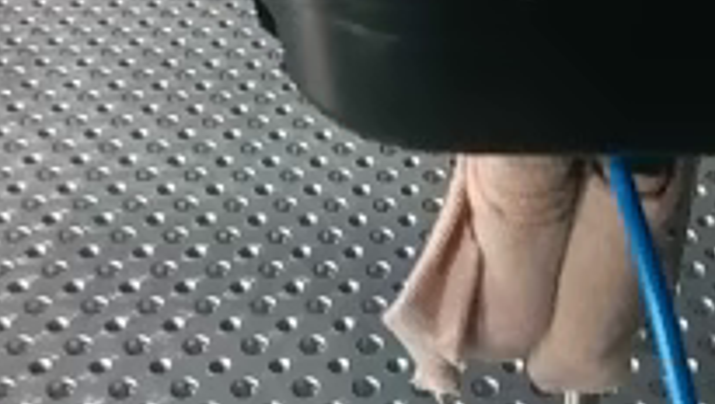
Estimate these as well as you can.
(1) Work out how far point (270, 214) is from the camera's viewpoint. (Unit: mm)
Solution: 437 millimetres
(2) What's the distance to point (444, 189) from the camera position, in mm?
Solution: 443 millimetres
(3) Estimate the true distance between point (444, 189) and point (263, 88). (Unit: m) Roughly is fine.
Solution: 0.12 metres
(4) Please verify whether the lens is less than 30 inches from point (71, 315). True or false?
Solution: True
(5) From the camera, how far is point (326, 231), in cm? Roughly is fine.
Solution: 43 centimetres
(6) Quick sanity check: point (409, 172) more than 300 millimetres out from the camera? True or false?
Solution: True
